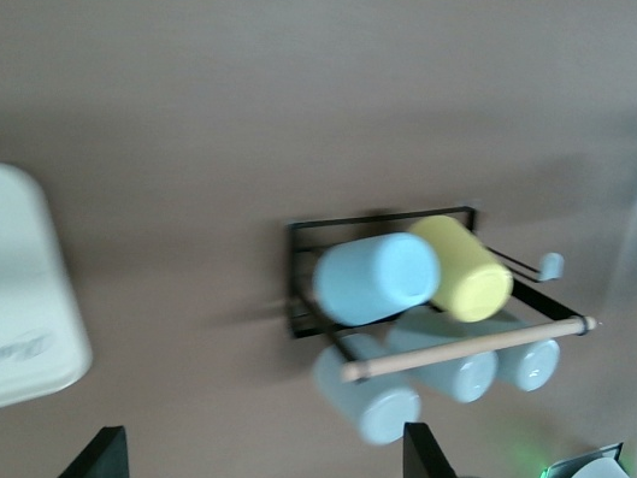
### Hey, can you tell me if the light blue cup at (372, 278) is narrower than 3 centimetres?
Nope

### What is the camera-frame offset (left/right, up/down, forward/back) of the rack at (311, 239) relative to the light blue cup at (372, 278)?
Left: 4.2 centimetres, up: 3.5 centimetres, forward: 14.2 centimetres

